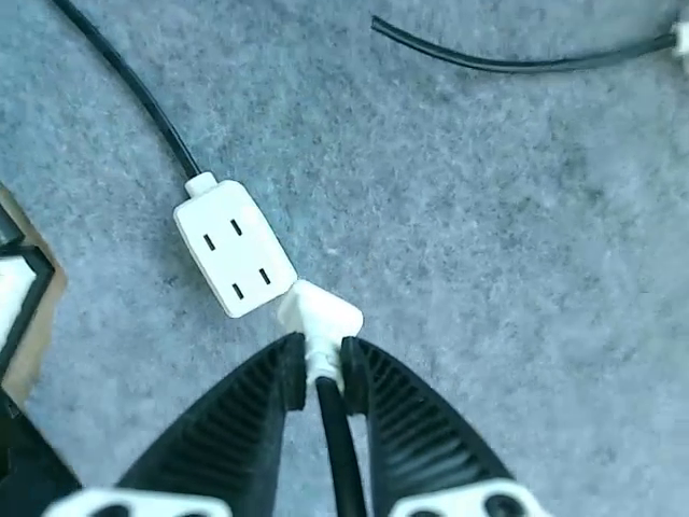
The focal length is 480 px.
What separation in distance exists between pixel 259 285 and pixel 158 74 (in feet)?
0.297

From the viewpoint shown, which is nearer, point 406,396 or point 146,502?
point 146,502

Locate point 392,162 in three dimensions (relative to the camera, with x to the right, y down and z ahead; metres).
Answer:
(0.014, -0.040, 0.201)

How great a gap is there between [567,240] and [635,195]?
0.115ft

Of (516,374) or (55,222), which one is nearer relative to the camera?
(55,222)

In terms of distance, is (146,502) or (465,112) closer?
(146,502)

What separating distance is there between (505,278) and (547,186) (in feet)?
0.140

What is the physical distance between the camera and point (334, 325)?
0.464 feet

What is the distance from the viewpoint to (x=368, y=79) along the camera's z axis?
0.195 meters

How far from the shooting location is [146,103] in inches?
7.43

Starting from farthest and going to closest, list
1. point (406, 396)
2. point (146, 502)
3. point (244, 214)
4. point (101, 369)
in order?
1. point (101, 369)
2. point (244, 214)
3. point (406, 396)
4. point (146, 502)

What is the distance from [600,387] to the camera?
0.225 m

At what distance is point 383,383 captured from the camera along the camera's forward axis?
0.356 ft

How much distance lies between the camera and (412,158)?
0.660ft

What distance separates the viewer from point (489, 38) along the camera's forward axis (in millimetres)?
196

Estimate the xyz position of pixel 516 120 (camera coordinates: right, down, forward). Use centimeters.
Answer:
(6.5, -5.8, 20.2)

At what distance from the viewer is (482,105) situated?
0.200 meters

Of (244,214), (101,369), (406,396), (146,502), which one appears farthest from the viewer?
(101,369)

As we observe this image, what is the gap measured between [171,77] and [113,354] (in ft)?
0.379

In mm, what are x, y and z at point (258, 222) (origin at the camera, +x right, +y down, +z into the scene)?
(-37, -14, 183)

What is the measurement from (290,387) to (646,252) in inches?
7.07

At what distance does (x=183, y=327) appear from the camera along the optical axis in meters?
0.205

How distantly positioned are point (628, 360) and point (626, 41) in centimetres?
13.9
